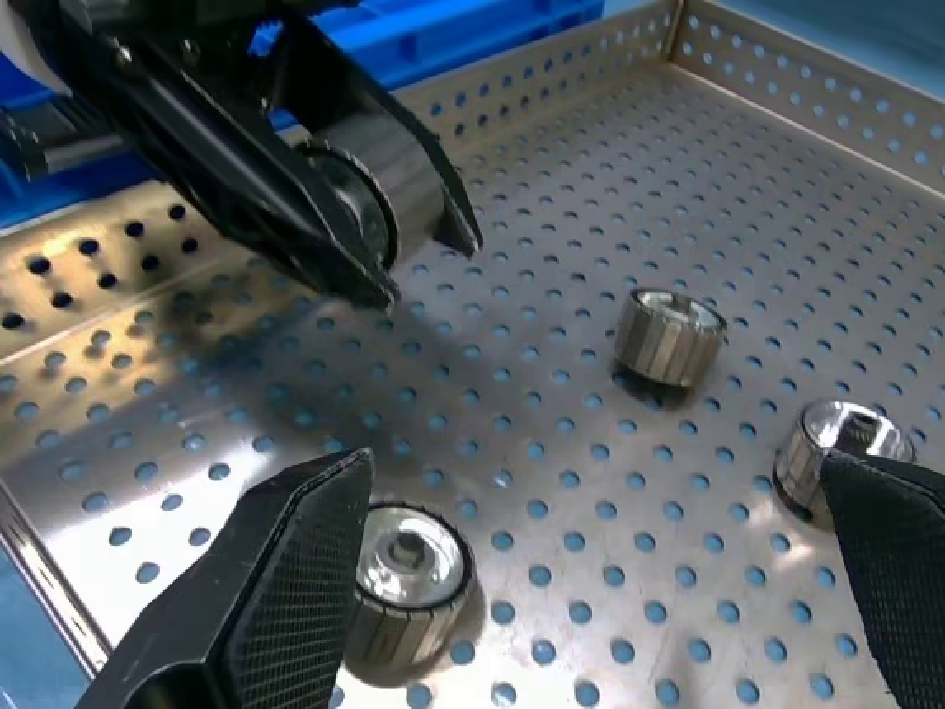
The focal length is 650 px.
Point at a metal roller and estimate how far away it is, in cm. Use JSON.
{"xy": [668, 337], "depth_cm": 21.3}
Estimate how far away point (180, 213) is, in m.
0.233
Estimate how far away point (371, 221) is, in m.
0.154
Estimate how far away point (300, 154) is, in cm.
15.4
